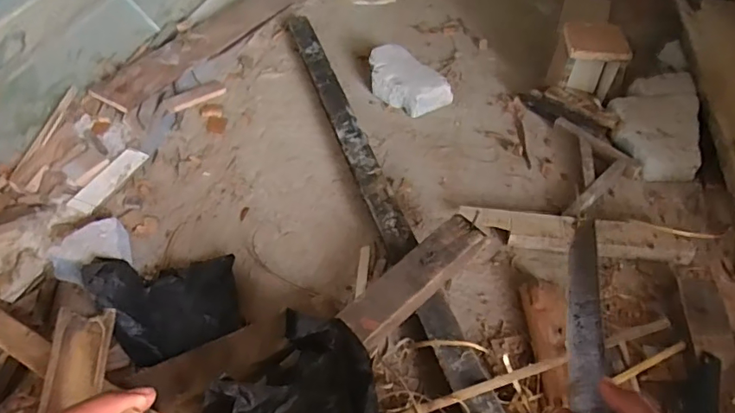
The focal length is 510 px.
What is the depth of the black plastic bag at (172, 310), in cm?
82.9
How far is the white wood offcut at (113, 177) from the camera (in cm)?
105.0
